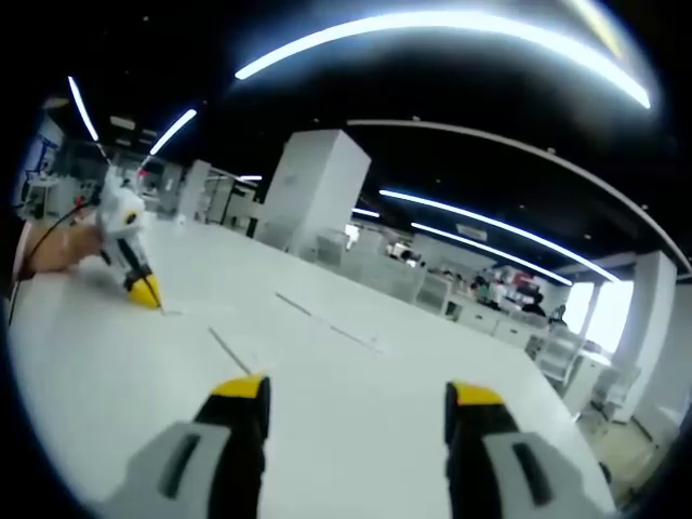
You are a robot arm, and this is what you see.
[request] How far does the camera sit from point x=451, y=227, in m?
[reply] 4.27 metres.
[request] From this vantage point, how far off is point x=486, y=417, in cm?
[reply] 6 centimetres.
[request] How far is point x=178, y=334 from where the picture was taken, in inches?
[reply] 8 inches.
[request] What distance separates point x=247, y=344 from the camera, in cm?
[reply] 26 centimetres.
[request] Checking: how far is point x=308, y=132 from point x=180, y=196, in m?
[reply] 3.95 metres.
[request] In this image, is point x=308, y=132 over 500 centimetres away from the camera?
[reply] No.
